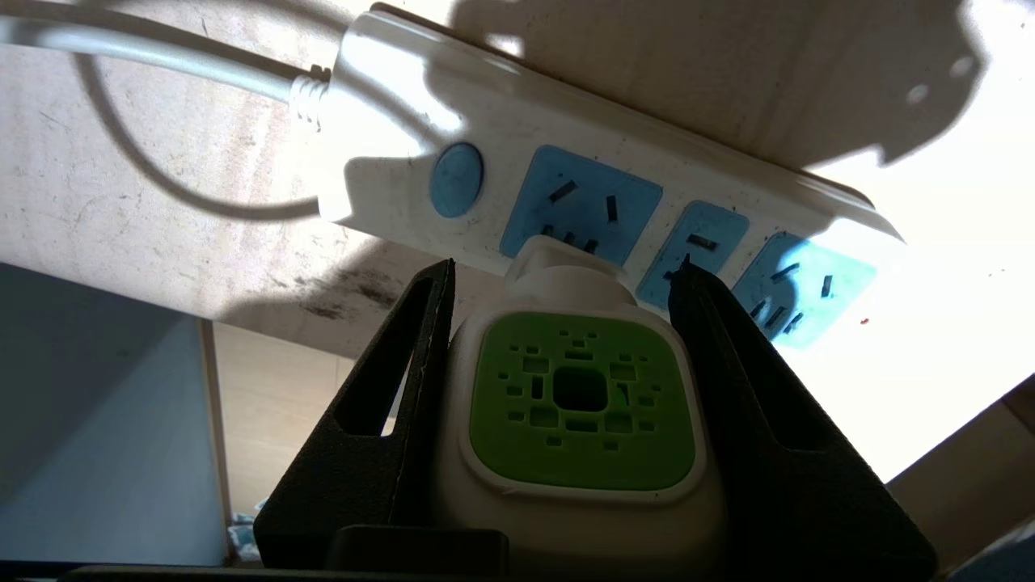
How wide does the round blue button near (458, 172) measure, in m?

~0.013 meters.

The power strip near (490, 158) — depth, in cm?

~14.3 centimeters.

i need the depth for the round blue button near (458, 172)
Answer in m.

~0.144 meters.

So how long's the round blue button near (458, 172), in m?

~0.022 meters.

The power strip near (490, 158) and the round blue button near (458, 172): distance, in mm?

~10 millimeters.

